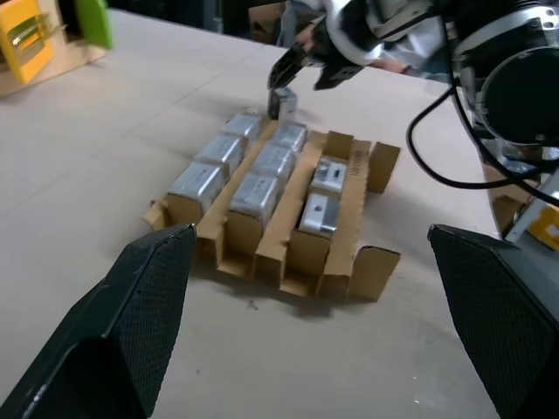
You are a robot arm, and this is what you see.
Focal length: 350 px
Question: If I'm looking through this camera, how far away is point (523,110)? Report lengths in cm. Tell me briefly.
Answer: Depth: 22.6 centimeters.

Question: Can you tell how far point (285,128) is from the camera? Report lengths in cm. Tell me briefly.
Answer: Around 32.9 centimeters.

Question: Is point (533,297) more remote from the camera than point (178,246)?
Answer: No

